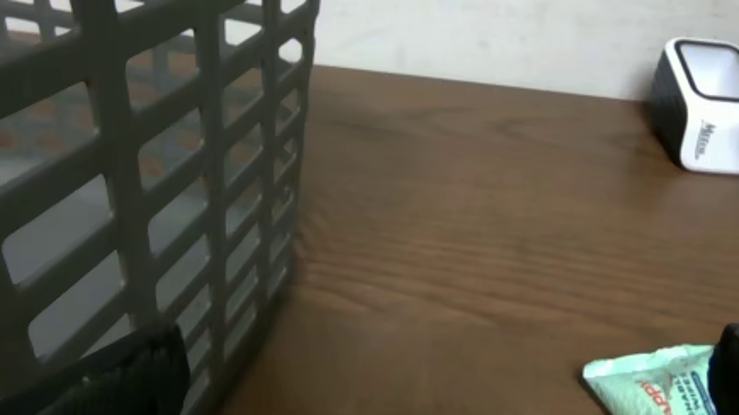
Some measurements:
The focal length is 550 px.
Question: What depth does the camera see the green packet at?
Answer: 10.6 inches

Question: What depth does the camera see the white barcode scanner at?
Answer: 18.4 inches

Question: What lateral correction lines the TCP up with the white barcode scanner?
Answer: right 9.1 inches

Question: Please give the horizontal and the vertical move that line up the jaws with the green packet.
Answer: right 4.0 inches, then down 5.8 inches

